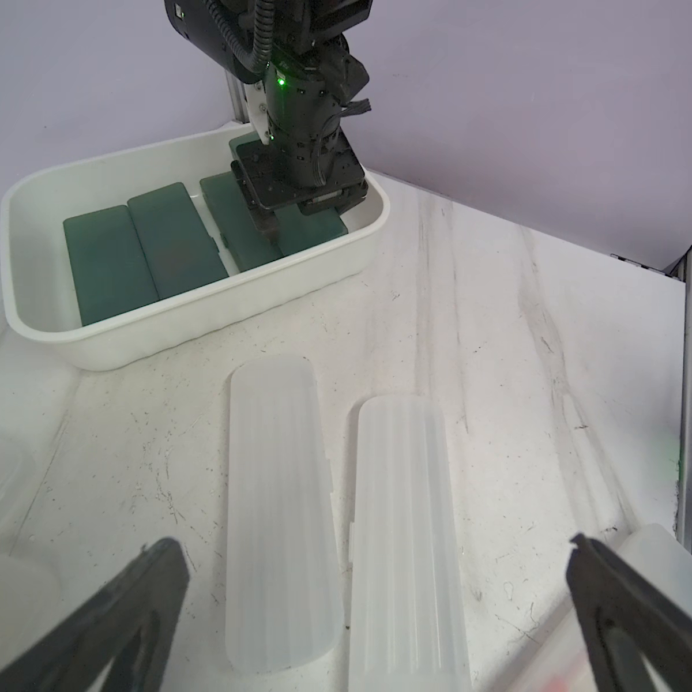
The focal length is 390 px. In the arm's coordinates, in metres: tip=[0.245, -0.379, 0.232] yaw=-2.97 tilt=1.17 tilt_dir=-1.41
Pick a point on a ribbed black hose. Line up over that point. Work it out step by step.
Ribbed black hose: pixel (252, 56)
Going straight down, the gripper lands at: (372, 644)
Error right in the picture ~ -0.090 m
Error up in the picture ~ 0.284 m
Picture right, in the arm's axes = (cos(yaw), sin(yaw)) = (cos(-2.97), sin(-2.97)) = (-0.985, -0.171)
Picture up, in the arm's axes = (-sin(yaw), cos(yaw)) = (0.171, -0.985)
Move = error right * picture right + error up * picture up = -0.090 * (-0.985, -0.171) + 0.284 * (0.171, -0.985) = (0.137, -0.264) m
Target = tip + move = (0.245, -0.379) + (0.137, -0.264) = (0.382, -0.643) m
Distance to move = sqrt(0.137**2 + (-0.264)**2) = 0.297 m
Lined up already (within 0.02 m)? 0.297 >= 0.02, so no
